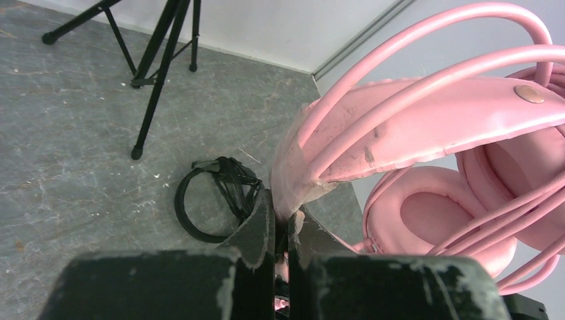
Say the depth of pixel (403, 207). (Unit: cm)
It's 21.5 cm away.

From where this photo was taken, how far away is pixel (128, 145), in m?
It's roughly 0.537 m from the lens.

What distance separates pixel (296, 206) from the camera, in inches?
Estimated at 4.2 in.

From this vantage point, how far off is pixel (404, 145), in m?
Estimated at 0.104 m.

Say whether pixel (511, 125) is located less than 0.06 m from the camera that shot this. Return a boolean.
false

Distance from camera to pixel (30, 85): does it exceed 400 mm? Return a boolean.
true

